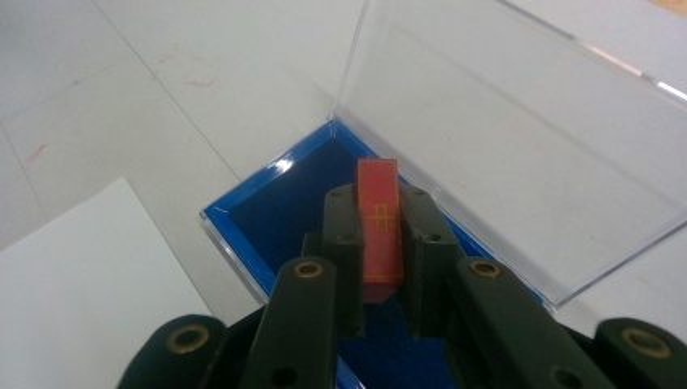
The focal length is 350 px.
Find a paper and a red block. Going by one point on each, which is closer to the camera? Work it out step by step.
Paper: pixel (96, 286), depth ≈ 16.7 cm
Red block: pixel (378, 170), depth ≈ 9.7 cm
Compare the depths: 9.7 < 16.7
Answer: red block
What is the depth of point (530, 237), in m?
0.170
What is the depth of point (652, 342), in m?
0.054
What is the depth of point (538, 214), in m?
0.176
